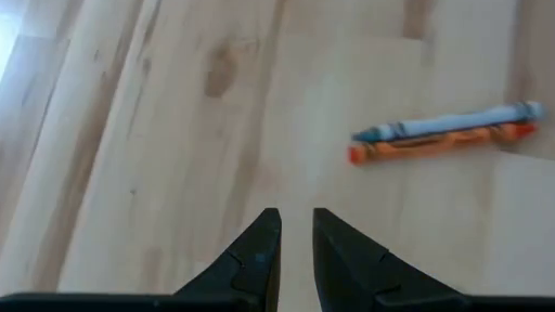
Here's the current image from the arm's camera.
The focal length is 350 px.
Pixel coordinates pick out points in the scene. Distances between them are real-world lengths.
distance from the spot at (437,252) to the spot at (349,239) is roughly 11.6 centimetres
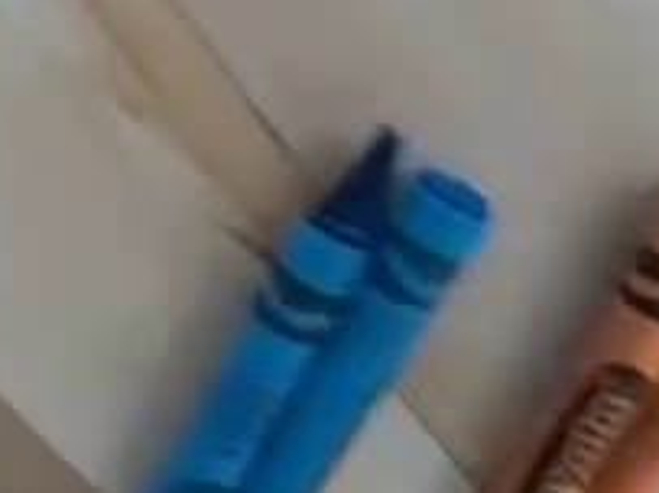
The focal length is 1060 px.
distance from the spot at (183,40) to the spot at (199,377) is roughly 3.8 centimetres
